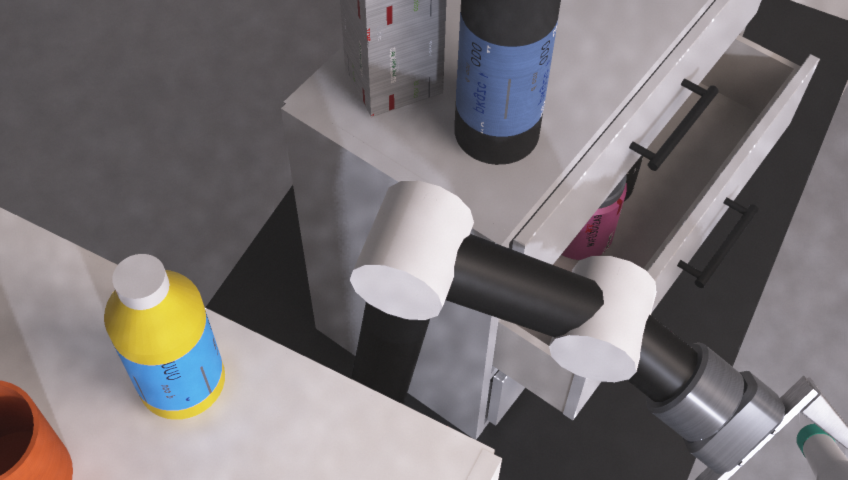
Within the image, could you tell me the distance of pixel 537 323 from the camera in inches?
29.73

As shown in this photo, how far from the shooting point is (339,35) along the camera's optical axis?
2.77m

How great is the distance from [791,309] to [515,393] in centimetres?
130.4

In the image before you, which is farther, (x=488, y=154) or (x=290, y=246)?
(x=290, y=246)

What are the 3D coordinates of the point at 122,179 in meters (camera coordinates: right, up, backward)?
(-0.696, 0.140, -2.528)

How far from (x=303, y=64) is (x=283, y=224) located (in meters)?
1.37

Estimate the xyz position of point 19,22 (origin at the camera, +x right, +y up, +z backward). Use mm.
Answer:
(-1029, 553, -2788)

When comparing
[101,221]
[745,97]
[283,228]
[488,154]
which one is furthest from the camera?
[101,221]

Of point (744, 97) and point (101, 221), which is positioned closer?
point (744, 97)

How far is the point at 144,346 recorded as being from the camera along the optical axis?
64.7 centimetres

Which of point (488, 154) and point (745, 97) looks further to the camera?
point (745, 97)

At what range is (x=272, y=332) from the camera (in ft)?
4.39

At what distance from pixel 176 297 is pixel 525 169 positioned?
39.5 cm

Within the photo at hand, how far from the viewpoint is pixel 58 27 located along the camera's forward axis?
2.78 m

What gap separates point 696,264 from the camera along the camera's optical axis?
1396 millimetres

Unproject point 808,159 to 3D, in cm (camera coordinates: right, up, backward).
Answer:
(52.2, 10.9, -148.7)

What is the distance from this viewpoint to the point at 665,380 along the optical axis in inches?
30.91

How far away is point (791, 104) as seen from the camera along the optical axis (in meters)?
1.23

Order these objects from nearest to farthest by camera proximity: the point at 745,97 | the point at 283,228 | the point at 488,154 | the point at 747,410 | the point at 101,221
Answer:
the point at 747,410
the point at 488,154
the point at 745,97
the point at 283,228
the point at 101,221

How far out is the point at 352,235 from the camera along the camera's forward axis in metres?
1.08

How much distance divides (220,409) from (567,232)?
0.42 meters

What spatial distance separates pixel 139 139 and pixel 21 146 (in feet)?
0.90

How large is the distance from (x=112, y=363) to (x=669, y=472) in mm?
721
